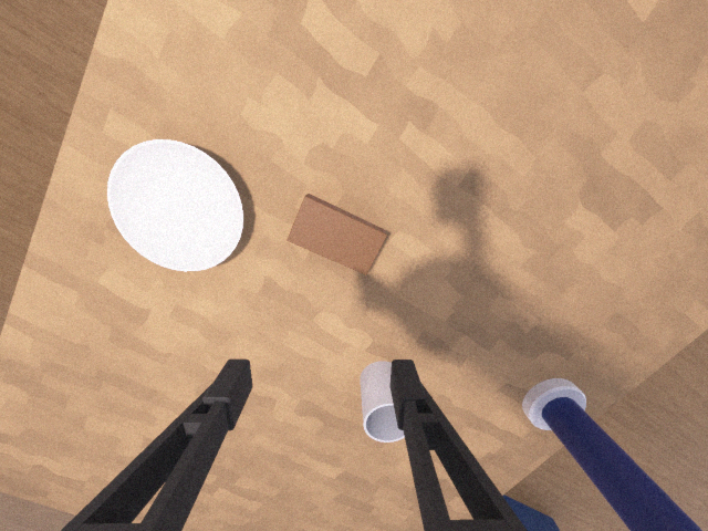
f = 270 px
How far into the scene is the block at 336,235, counting from the camera?
A) 16.6 cm
B) 30.7 cm
B
how much left or right till im lined up with the mug at 376,398
A) left 4.5 cm
B) right 4.5 cm
B
Along the tool's pointing axis, how far past the tip is the mug at 376,398?
A) 11.0 cm
B) 51.1 cm
C) 30.6 cm
D) 18.4 cm
D
Relative to the gripper, how far over to the left or right is pixel 283,53?
A) left 5.4 cm
B) right 5.4 cm
A
How does the arm need to move the fingertips, in the gripper frame, to reach the bowl at 175,205?
A) right 19.1 cm, down 4.3 cm, forward 23.7 cm
B) left 19.1 cm, up 4.3 cm, forward 23.7 cm
C) right 19.1 cm, up 4.3 cm, forward 23.7 cm
D) left 19.1 cm, down 4.3 cm, forward 23.7 cm
B
